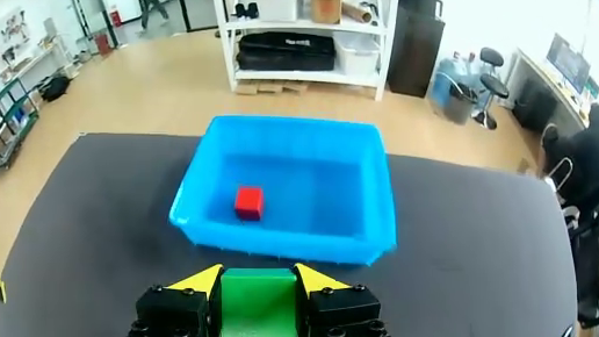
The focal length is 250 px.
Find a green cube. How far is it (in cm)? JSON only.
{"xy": [258, 298], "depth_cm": 9.3}
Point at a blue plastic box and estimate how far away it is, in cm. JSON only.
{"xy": [319, 171], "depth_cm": 34.6}
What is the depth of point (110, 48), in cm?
303.2
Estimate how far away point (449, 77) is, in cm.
136.5
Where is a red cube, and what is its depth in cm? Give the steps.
Position in the image: (250, 200)
Endpoints: (249, 187), (249, 220)
Size in pixels = 220 − 187 = 33 px
Actual size ≈ 3.9 cm
Distance = focal length × actual size / size in pixels = 250 × 3.9 / 33 = 29.5 cm
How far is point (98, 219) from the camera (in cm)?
32.0
